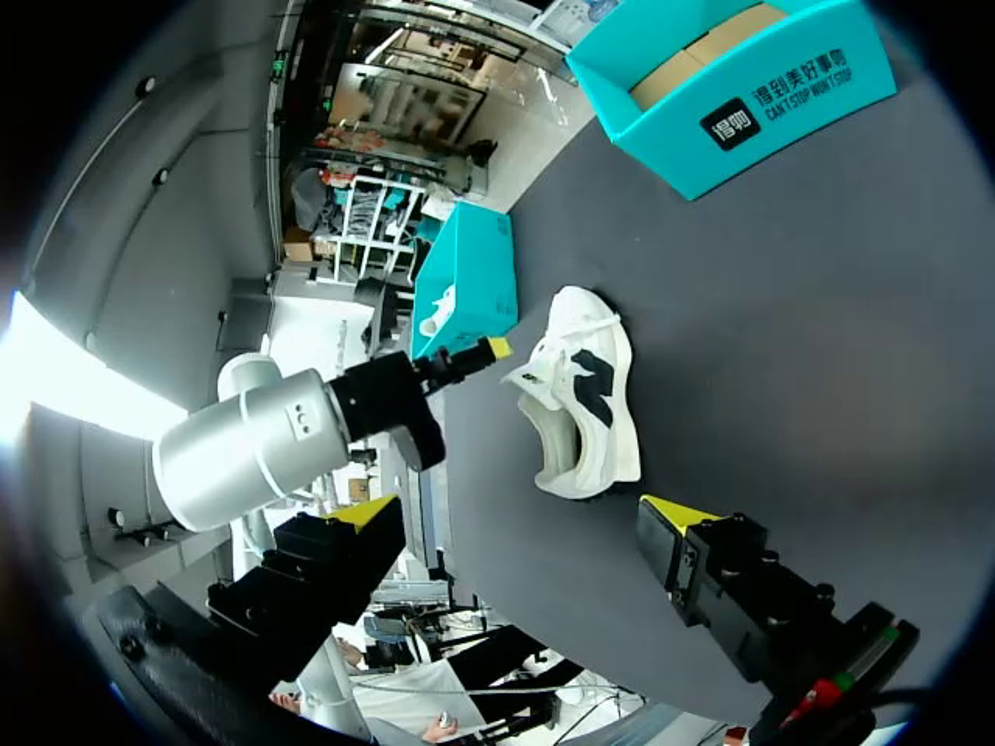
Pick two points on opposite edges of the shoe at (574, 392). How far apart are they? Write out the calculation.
Physical size ≈ 13.8 cm
Opposite edges: (521, 409), (627, 377)
Apparent size = sqrt((627 - 521)^2 + (409 - 377)^2) = 111 px
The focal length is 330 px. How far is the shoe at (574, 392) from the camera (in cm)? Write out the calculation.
Depth = focal length * physical size / apparent size = 330 * 13.8 / 111 = 41.0 cm
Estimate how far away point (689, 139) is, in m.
0.225
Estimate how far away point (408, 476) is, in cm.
152.9
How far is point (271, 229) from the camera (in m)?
3.383
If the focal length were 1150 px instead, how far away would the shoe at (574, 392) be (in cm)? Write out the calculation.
Depth = focal length * physical size / apparent size = 1150 * 13.8 / 111 = 143.0 cm
